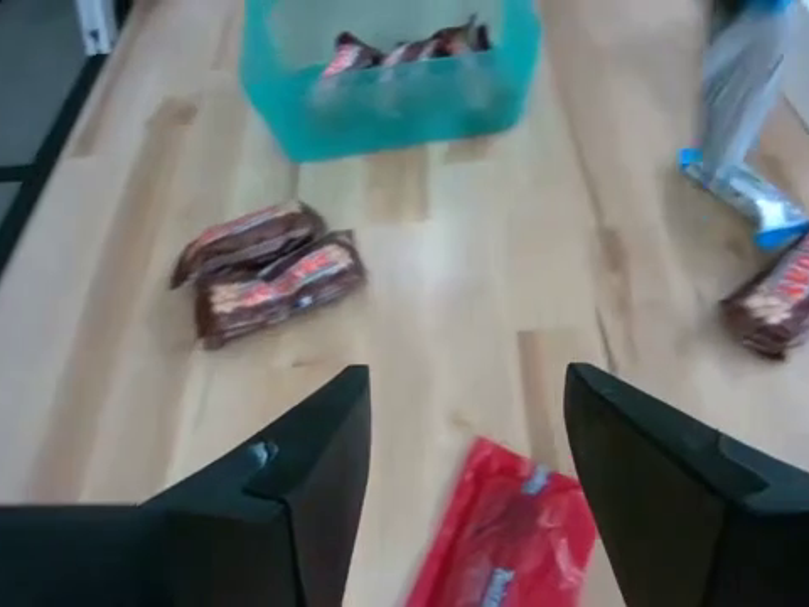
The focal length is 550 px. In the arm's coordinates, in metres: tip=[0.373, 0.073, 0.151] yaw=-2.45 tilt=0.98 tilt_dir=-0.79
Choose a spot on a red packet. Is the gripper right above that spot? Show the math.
Red packet: at (509, 540)
Where the gripper would land: (504, 547)
Error right in the image ~ 0.003 m
Error up in the image ~ 0.003 m
Image right, in the arm's axes = (cos(yaw), sin(yaw)) = (cos(-2.45), sin(-2.45)) = (-0.770, -0.638)
Image up, in the arm's axes = (-sin(yaw), cos(yaw)) = (0.638, -0.770)
Move = error right * image right + error up * image up = 0.003 * (-0.770, -0.638) + 0.003 * (0.638, -0.770) = (0.000, -0.004) m
Target = tip + move = (0.373, 0.073) + (0.000, -0.004) = (0.373, 0.069) m
Length of the move = sqrt(0.000**2 + (-0.004)**2) = 0.004 m
Lined up (within 0.02 m)? 0.004 < 0.02, so yes
